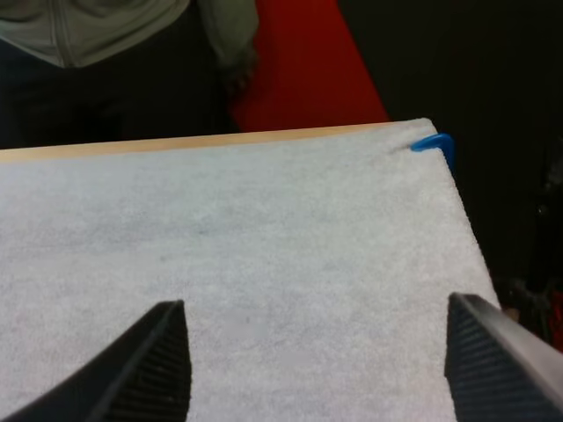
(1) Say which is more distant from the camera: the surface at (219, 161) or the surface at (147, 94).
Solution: surface at (147, 94)
